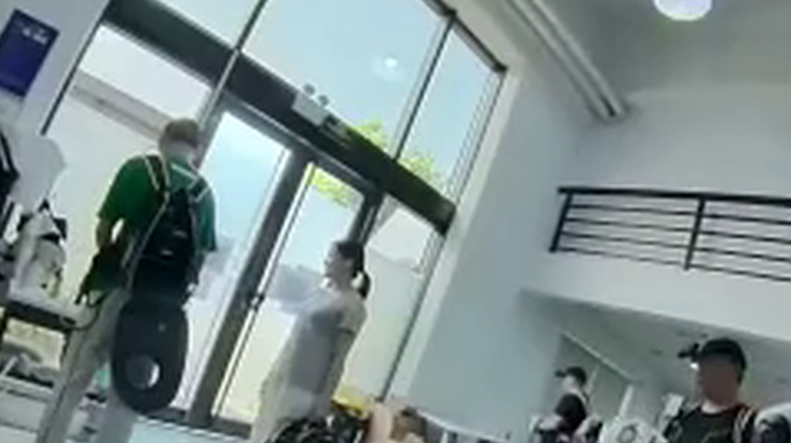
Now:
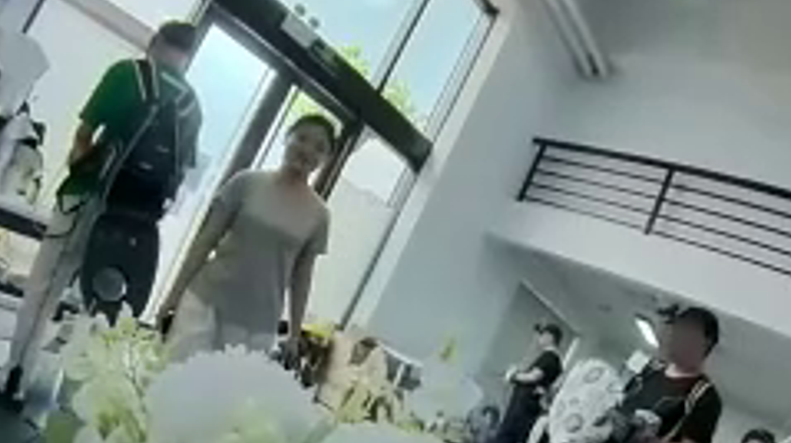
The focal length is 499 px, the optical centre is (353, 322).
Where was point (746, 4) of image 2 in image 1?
[752, 21]
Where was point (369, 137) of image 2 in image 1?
[391, 206]
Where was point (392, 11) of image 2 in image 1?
[401, 81]
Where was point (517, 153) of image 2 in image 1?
[544, 205]
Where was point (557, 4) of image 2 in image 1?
[564, 52]
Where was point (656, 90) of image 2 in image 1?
[676, 123]
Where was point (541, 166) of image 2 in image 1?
[569, 215]
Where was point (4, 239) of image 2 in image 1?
[31, 333]
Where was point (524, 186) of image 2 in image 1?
[555, 237]
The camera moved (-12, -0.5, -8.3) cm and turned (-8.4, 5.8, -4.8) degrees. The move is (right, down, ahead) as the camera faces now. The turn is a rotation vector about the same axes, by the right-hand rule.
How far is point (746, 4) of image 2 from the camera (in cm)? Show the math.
In image 1: (752, 21)
Lens distortion: too large to triangulate
Depth ≈ 379.0 cm
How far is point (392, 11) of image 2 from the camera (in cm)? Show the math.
In image 1: (401, 81)
Lens distortion: too large to triangulate
Depth ≈ 388.6 cm
